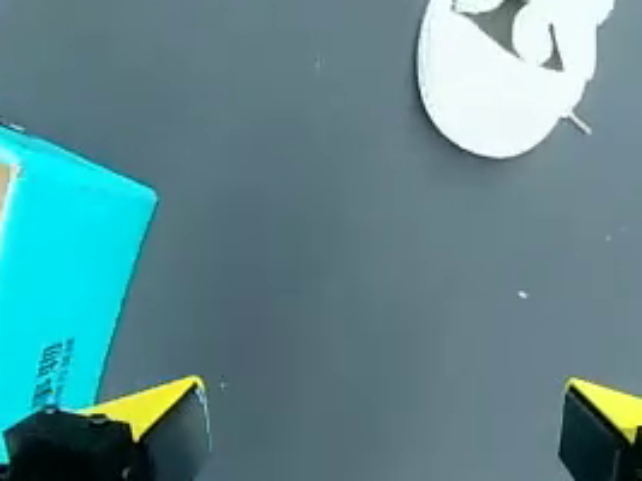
<question>From where this photo was taken, how far away is the spot at pixel (248, 462)?
A. 499 mm
B. 308 mm</question>
<answer>B</answer>
<question>Need the closer of the spot at pixel (556, 186) and the spot at pixel (568, 34) to the camera.
A. the spot at pixel (568, 34)
B. the spot at pixel (556, 186)</question>
<answer>A</answer>
<question>Camera distance of the spot at pixel (378, 20)?
A. 296 mm
B. 149 mm</question>
<answer>A</answer>
<question>What's the depth to the spot at pixel (515, 426)?
A. 70 mm
B. 144 mm
C. 298 mm
D. 34 mm</question>
<answer>C</answer>
<question>Give the depth of the spot at pixel (70, 44) relative to the camera.
A. 310 mm
B. 681 mm</question>
<answer>A</answer>
<question>From this vantage point, how far off is the spot at pixel (119, 119)?
A. 197 mm
B. 308 mm
C. 126 mm</question>
<answer>B</answer>
